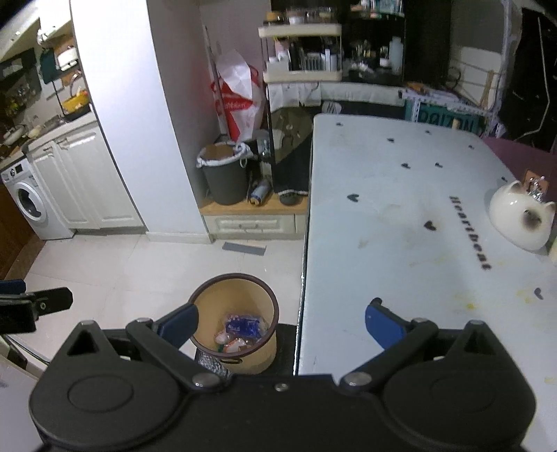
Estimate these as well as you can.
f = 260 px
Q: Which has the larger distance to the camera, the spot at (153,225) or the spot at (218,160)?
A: spot at (153,225)
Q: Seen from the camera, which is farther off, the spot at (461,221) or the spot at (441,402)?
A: spot at (461,221)
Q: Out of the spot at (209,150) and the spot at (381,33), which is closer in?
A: spot at (381,33)
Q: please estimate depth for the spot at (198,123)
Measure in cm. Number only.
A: 117.6
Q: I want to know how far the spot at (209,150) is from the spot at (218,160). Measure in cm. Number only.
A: 15.7
